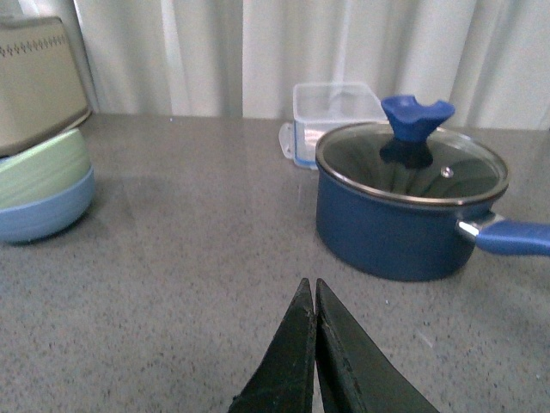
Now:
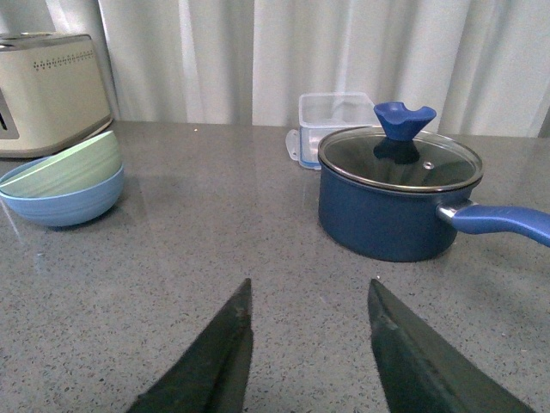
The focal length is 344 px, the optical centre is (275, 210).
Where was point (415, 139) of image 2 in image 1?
[428, 139]
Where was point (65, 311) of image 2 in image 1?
[14, 353]
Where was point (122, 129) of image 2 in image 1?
[100, 123]
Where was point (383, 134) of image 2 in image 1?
[391, 133]
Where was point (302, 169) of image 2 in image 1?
[297, 168]
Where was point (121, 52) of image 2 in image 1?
[97, 38]
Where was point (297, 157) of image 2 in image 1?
[292, 155]
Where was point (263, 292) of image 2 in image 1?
[252, 323]
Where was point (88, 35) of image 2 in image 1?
[59, 18]
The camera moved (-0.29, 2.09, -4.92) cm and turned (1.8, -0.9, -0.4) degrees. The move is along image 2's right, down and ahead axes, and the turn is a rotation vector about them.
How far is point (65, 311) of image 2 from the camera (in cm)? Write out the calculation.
In image 1: (14, 353)
Lens distortion: small
Corrected for the turn = (14, 353) rotated by (-1.8, 0.9, 0.4) degrees = (18, 362)
Parallax in y = 362 - 311 = 51 px
Pixels from centre = 362 - 210 = 152 px
Depth = (focal length * move down - pixels from centre * move ahead) / parallax = (344 * 2.09 - 152 * (-4.92)) / 51 = (718.96 - (-747.84)) / 51 = 1466.8 / 51 = 28.8 cm
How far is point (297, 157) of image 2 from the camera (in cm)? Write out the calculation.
In image 1: (292, 155)
Lens distortion: small
Corrected for the turn = (292, 155) rotated by (-1.8, 0.9, 0.4) degrees = (298, 166)
Parallax in y = 166 - 157 = 9 px, too small to triangulate
Estimated depth: about 56.7 cm
